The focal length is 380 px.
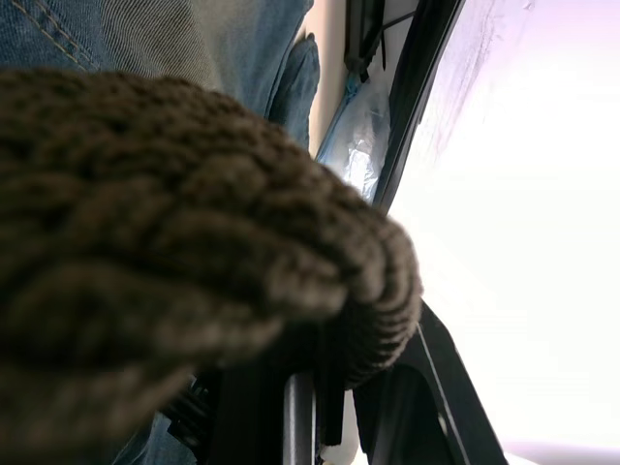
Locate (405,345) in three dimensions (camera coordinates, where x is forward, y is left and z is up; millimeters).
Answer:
(60, -15, -18)

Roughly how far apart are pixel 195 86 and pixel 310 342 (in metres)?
0.044

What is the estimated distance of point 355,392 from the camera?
70 millimetres

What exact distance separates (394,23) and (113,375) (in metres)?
0.580

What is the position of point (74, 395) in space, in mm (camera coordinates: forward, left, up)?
(41, 25, -18)

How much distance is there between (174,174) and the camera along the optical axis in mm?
48

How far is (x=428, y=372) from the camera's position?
0.192 feet

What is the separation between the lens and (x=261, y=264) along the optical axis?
0.046 meters

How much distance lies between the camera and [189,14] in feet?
0.570

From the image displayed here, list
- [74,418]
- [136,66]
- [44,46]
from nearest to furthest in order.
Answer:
[74,418] → [44,46] → [136,66]

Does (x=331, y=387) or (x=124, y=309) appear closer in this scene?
(x=124, y=309)

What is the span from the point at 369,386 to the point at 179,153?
0.159 ft

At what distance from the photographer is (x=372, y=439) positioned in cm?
6.6

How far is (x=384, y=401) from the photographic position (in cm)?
6.3

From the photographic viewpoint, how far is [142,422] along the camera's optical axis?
0.145ft

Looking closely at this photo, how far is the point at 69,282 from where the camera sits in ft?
0.139

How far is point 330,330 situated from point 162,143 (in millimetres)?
37

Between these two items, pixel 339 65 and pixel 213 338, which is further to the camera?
pixel 339 65

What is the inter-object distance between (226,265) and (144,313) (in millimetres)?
10

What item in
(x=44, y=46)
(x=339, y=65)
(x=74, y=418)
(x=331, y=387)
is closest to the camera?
(x=74, y=418)

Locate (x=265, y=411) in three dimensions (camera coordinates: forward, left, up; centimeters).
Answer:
(5.7, 0.6, -2.7)

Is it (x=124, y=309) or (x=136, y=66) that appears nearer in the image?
(x=124, y=309)
